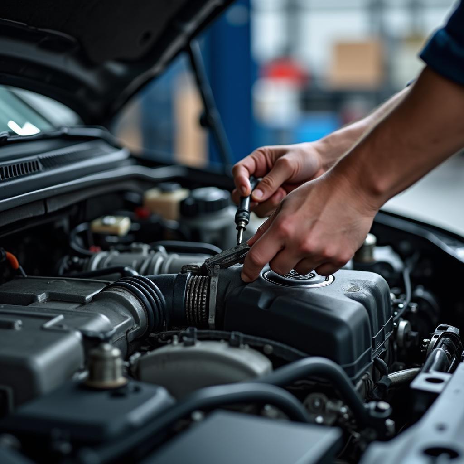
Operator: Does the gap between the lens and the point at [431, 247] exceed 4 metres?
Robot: nope
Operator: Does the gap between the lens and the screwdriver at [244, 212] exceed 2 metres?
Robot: nope
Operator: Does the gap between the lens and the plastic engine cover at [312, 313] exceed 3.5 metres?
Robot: nope
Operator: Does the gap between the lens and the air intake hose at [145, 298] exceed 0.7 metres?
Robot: yep
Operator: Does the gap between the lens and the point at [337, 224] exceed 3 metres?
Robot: nope
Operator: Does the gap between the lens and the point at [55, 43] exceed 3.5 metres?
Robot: nope
